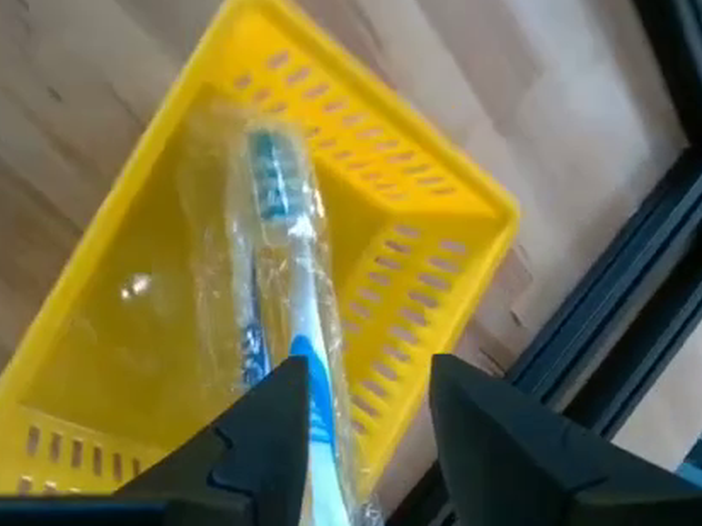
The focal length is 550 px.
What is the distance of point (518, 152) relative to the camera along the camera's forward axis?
0.256 m

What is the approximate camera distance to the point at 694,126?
307 mm

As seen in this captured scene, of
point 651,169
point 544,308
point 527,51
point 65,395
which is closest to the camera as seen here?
point 65,395

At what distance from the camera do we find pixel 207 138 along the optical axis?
0.563 feet

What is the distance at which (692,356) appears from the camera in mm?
352

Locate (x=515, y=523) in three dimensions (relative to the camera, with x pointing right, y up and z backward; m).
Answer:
(0.021, -0.033, -0.070)

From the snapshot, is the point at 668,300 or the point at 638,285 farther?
the point at 668,300

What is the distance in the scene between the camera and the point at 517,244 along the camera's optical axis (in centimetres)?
26.8

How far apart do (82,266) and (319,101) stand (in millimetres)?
82

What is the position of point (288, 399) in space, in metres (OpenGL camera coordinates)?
(-0.009, -0.021, -0.082)

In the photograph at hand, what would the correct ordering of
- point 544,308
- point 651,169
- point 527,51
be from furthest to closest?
point 651,169
point 544,308
point 527,51

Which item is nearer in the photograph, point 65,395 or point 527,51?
point 65,395

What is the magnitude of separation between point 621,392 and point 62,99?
295 mm

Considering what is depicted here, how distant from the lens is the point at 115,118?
0.171 meters

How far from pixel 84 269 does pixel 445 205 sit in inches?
4.65

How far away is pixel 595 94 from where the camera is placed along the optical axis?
273 mm

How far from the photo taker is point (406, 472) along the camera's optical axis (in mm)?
263

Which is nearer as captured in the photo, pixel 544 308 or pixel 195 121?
pixel 195 121

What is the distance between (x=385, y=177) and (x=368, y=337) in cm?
5.7

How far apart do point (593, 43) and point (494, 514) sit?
25.2cm

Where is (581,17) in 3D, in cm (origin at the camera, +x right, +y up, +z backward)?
(10.5, 11.2, -25.8)

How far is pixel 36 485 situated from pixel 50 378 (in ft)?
0.117

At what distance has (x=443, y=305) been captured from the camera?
0.186 m
